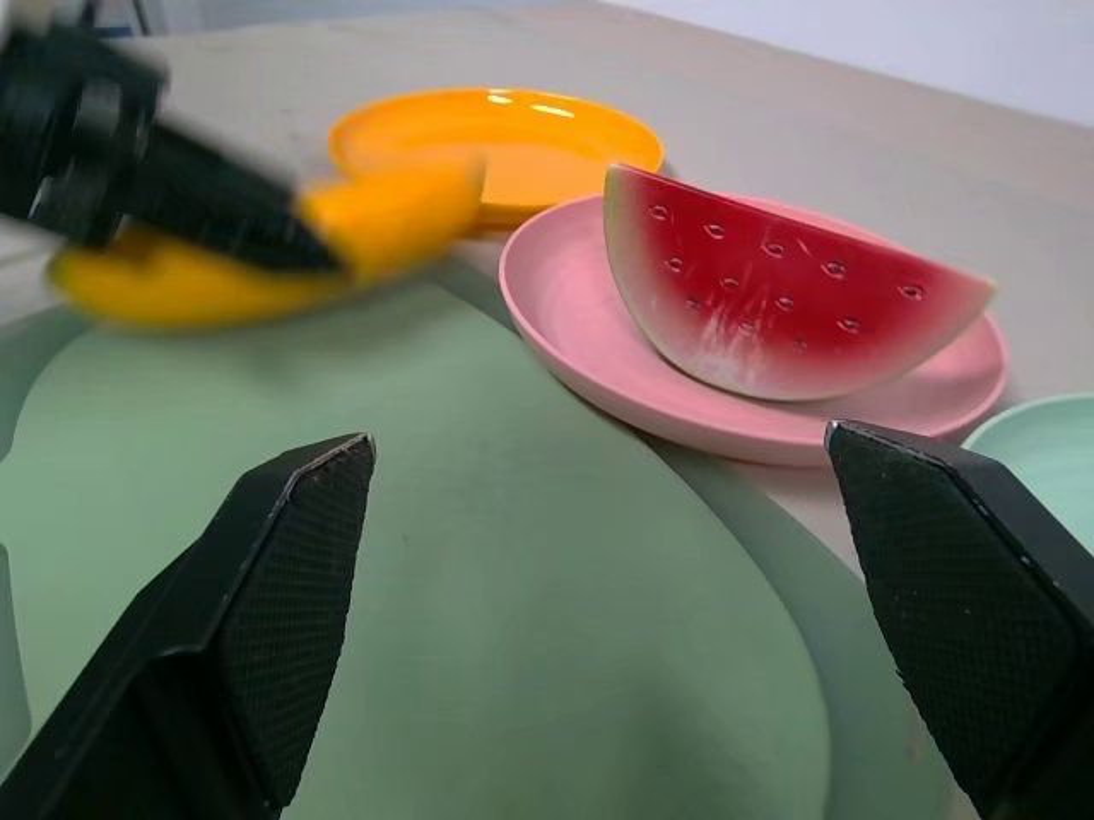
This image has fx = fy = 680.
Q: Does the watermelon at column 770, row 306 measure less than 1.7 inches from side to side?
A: No
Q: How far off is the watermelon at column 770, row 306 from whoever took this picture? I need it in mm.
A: Roughly 228 millimetres
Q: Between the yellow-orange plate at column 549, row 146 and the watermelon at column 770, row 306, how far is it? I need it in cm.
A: Roughly 25 centimetres
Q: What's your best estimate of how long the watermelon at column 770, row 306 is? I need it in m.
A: Roughly 0.11 metres
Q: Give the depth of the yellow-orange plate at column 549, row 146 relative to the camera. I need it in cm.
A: Roughly 43 centimetres
